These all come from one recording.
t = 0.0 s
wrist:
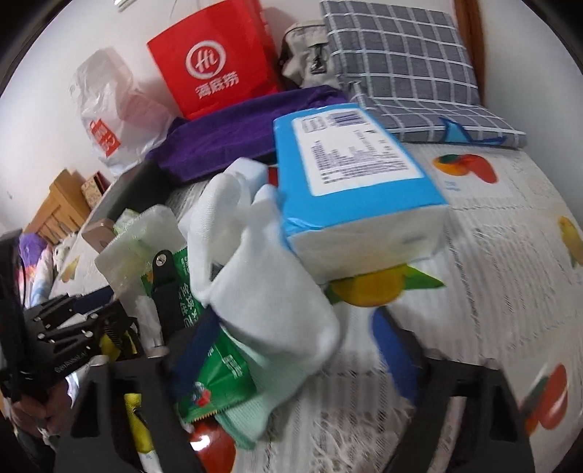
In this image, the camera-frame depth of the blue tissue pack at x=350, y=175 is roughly 117 millimeters.
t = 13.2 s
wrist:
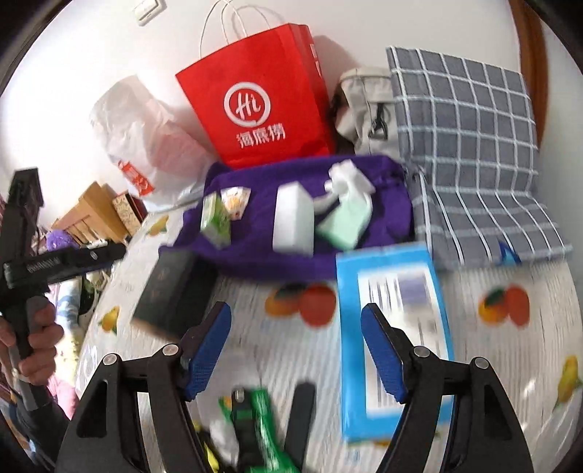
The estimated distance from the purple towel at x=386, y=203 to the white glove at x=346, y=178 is 59 millimeters.
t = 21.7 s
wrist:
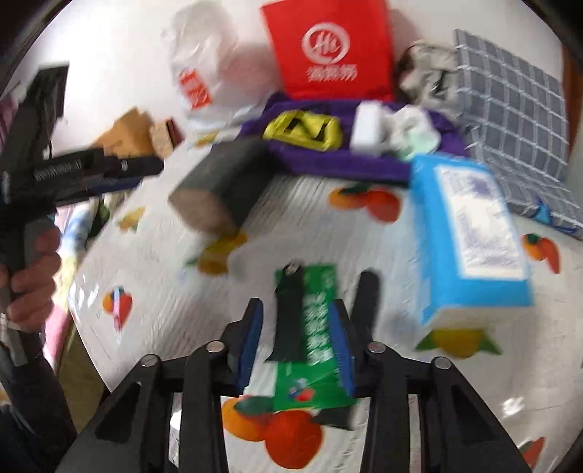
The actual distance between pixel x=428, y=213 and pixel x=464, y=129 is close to 237 millimeters.
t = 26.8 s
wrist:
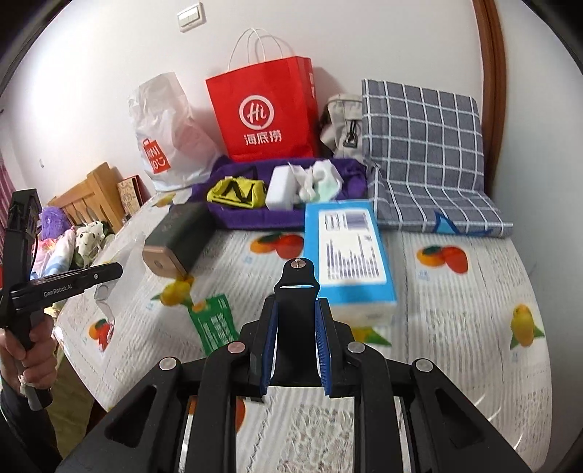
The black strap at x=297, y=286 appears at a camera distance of 127 millimeters.
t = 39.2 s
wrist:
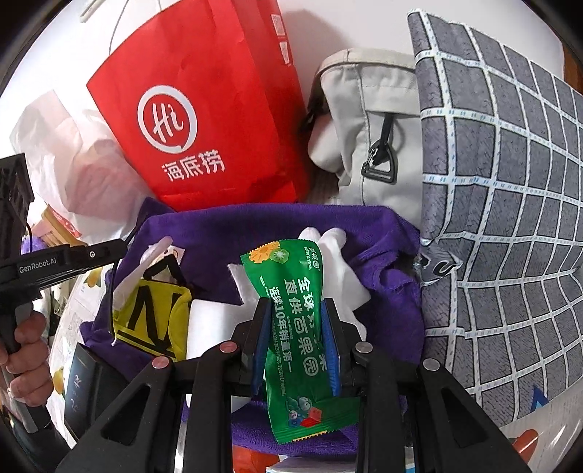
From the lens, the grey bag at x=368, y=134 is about 179 millimeters away.
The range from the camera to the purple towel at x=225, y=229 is 254 millimeters.
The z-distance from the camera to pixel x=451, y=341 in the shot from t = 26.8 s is 186 millimeters.
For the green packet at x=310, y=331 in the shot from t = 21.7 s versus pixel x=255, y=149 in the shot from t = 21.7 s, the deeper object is pixel x=255, y=149 in the shot from t = 21.7 s.
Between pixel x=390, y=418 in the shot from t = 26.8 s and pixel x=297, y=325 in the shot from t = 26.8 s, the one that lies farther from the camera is pixel x=297, y=325 in the shot from t = 26.8 s.
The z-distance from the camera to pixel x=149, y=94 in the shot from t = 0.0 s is 414 millimeters.
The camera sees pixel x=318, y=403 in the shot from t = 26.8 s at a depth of 173 millimeters.
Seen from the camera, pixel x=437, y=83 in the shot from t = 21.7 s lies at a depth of 260 millimeters.
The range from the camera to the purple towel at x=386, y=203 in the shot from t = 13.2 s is 264 millimeters.
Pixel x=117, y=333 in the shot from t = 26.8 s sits 246 millimeters from the camera.
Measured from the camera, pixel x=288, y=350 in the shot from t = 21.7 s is 154 millimeters away.
